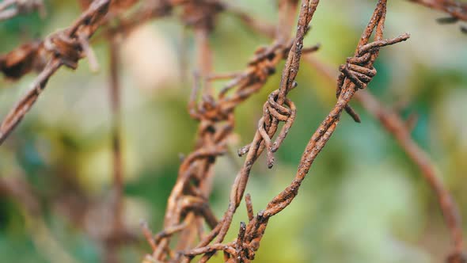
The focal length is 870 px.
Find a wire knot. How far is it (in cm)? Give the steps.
Position in the image: (271, 123)
Edge pixels: (267, 166), (286, 97)
Size in pixels = sqrt((286 - 267)^2 + (166 - 97)^2) = 72 px
True size: about 3.2 cm
Depth = focal length * true size / size in pixels = 870 * 3.2 / 72 = 38.7 cm
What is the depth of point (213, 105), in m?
0.514
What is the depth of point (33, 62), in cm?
51.2
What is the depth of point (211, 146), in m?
0.506
